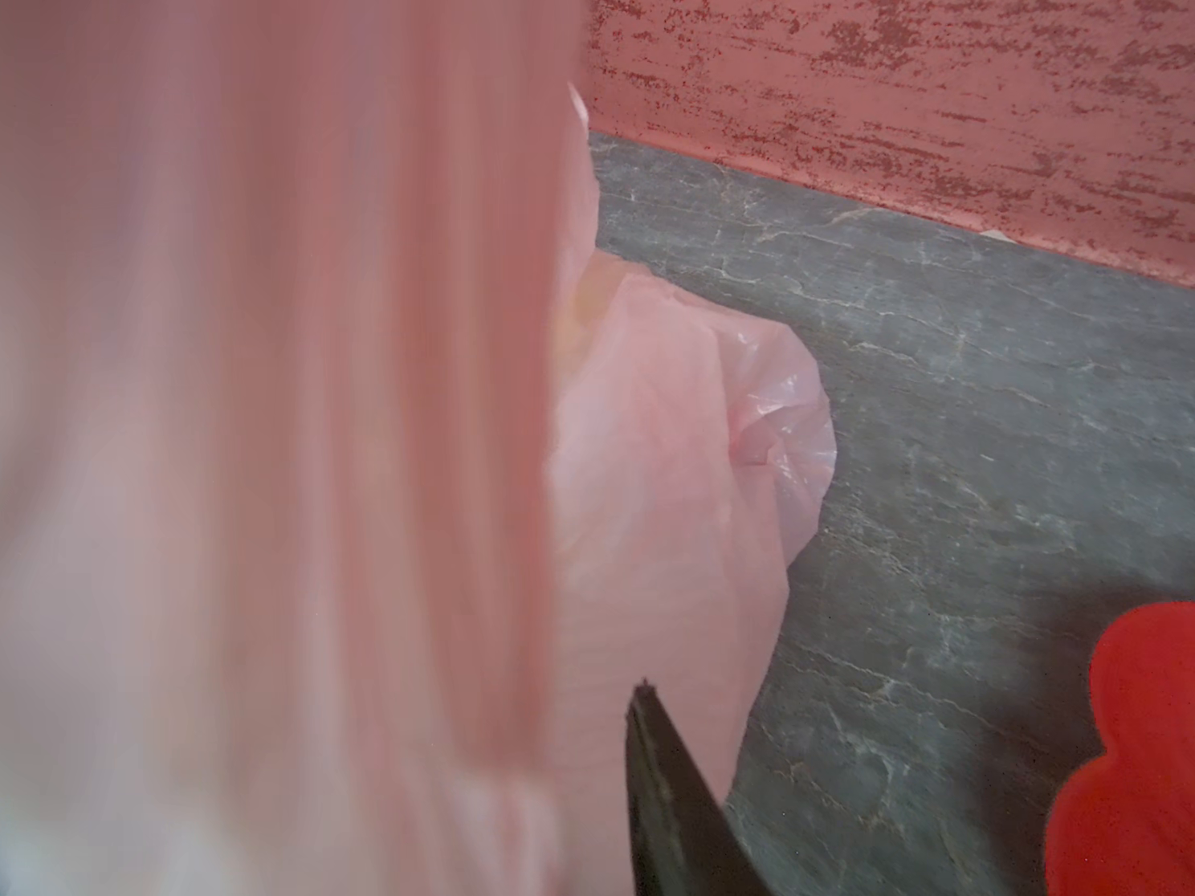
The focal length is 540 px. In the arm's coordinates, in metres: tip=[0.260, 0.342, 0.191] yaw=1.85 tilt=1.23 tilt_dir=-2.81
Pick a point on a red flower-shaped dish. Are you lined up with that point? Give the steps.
Red flower-shaped dish: at (1188, 821)
Where the gripper would land if lowered straight down: (608, 861)
Gap right in the picture: about 0.218 m
Gap up in the picture: about 0.006 m
Picture right, in the arm's axes = (cos(yaw), sin(yaw)) = (cos(1.85), sin(1.85)) = (-0.276, 0.961)
Picture up, in the arm's axes = (-sin(yaw), cos(yaw)) = (-0.961, -0.276)
Move = gap right * picture right + gap up * picture up = 0.218 * (-0.276, 0.961) + 0.006 * (-0.961, -0.276) = (-0.066, 0.208) m
Target = tip + move = (0.260, 0.342) + (-0.066, 0.208) = (0.194, 0.550) m
Length of the move = sqrt((-0.066)^2 + 0.208^2) = 0.218 m
Lined up (within 0.02 m)? 0.218 >= 0.02, so no
